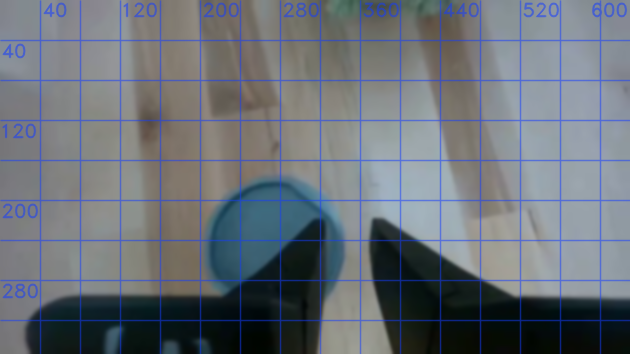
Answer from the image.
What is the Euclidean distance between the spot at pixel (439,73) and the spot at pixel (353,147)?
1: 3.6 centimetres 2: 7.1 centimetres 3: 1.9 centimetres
2
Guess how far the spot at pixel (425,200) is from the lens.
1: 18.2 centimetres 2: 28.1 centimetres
1
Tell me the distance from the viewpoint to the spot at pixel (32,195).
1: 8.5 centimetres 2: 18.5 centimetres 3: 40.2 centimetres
2
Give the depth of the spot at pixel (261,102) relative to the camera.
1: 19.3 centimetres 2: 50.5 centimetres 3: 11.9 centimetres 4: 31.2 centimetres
1
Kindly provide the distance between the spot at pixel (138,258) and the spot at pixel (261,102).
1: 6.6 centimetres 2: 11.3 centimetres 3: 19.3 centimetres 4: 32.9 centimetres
2
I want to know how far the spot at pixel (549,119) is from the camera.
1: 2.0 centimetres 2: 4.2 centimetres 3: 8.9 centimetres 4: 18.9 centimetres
4
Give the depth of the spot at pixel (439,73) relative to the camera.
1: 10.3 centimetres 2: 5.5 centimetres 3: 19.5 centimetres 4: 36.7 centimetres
3
